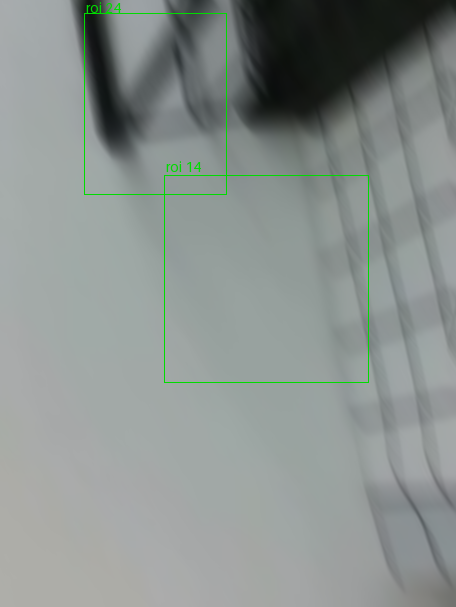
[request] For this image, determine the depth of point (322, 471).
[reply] approx. 50 cm
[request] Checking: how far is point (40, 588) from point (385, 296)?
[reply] approx. 20 cm
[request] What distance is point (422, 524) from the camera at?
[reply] approx. 47 cm
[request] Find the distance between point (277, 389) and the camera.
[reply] approx. 50 cm
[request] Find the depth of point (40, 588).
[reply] approx. 44 cm
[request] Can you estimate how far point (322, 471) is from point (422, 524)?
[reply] approx. 6 cm
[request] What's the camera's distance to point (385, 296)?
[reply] approx. 47 cm
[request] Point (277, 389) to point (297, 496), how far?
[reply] approx. 5 cm
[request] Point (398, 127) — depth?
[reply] approx. 45 cm
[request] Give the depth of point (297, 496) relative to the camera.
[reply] approx. 49 cm
